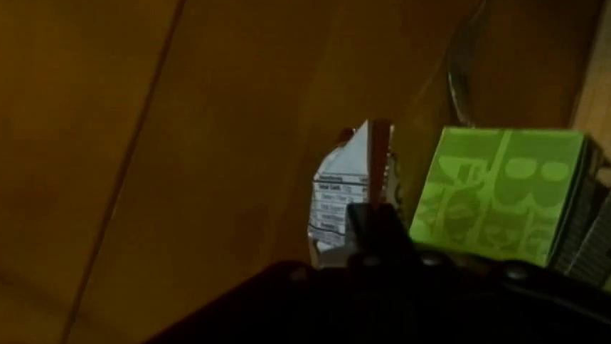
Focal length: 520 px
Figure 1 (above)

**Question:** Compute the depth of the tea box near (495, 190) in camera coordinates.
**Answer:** 27.1 centimetres.

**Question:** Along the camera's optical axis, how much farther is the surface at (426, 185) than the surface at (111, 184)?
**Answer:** 10.3 centimetres.

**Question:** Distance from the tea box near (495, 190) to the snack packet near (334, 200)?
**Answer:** 12.7 centimetres.

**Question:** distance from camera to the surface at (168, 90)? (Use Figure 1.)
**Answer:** 21.1 centimetres.

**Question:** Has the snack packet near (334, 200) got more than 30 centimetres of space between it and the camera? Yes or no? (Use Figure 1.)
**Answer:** No.

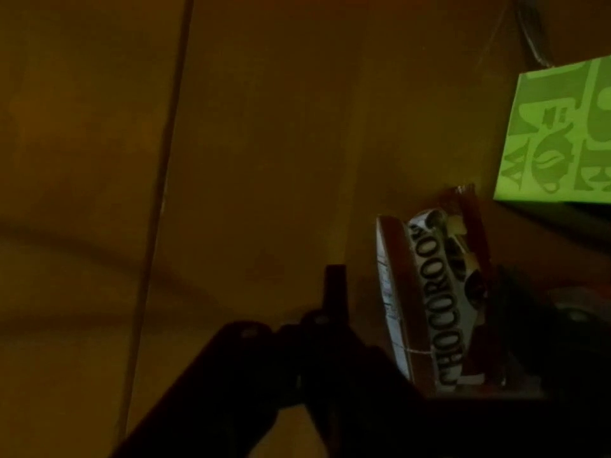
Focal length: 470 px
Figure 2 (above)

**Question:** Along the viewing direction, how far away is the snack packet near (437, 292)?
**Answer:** 18.9 centimetres.

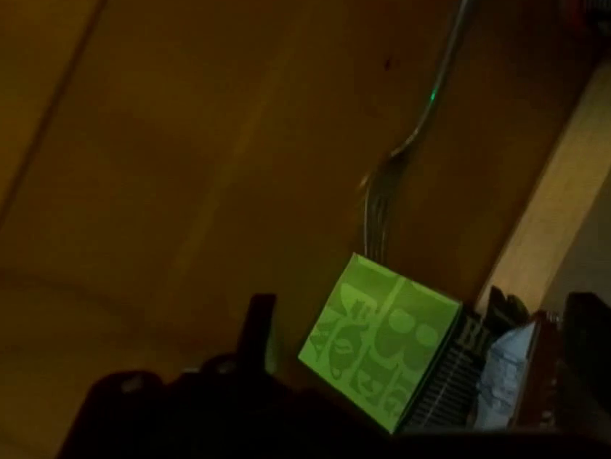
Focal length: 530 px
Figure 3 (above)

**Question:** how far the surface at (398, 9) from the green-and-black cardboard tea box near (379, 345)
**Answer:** 17.5 centimetres.

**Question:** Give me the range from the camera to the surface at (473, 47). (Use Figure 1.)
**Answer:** 32.3 centimetres.

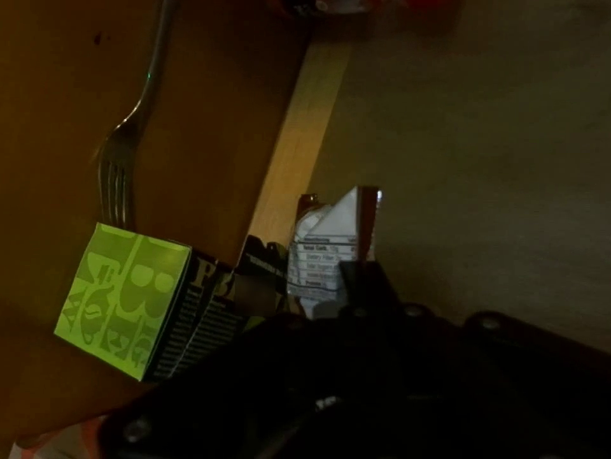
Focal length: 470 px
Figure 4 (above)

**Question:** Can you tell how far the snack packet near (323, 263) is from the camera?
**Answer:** 17.7 centimetres.

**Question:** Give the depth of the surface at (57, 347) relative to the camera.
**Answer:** 26.6 centimetres.

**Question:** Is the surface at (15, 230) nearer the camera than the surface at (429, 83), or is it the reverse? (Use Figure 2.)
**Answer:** The surface at (15, 230).

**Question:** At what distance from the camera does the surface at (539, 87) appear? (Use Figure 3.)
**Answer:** 36.5 centimetres.

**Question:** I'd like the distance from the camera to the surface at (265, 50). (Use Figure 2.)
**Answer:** 18.1 centimetres.

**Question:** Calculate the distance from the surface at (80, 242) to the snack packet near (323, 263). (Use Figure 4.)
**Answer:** 16.6 centimetres.

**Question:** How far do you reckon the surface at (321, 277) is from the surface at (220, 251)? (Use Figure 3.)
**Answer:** 6.7 centimetres.

